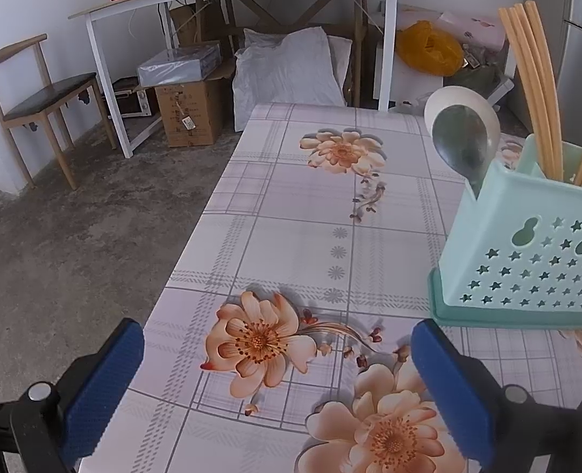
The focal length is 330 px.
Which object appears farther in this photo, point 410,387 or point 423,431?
point 410,387

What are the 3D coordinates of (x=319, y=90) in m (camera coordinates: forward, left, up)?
(1.406, -0.134, 0.666)

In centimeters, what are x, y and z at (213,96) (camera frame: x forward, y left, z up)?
(128.8, 32.2, 59.3)

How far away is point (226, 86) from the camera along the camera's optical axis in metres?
1.380

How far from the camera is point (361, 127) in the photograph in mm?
457

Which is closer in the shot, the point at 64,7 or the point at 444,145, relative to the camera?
the point at 444,145

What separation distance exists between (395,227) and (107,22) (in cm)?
209.8

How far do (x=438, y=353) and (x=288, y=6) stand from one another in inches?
84.39

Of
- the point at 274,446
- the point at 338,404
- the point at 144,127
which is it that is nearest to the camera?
the point at 274,446

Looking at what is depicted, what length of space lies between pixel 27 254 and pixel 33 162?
653 millimetres

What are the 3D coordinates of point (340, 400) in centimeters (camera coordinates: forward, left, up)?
(20.4, -3.4, -11.1)

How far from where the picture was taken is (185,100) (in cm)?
124.4

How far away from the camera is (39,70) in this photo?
45.35 inches

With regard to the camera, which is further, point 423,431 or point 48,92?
point 48,92

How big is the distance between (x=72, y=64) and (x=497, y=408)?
6.839 ft

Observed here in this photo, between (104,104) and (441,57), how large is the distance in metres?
1.710

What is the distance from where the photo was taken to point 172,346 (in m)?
0.234

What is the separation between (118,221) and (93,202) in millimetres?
204

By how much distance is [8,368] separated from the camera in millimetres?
618

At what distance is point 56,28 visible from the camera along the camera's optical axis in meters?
1.177

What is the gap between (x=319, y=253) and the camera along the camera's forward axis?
300 millimetres

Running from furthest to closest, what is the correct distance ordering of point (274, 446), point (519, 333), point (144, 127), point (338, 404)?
1. point (144, 127)
2. point (519, 333)
3. point (338, 404)
4. point (274, 446)

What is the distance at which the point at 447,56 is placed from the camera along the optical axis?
1.340 meters
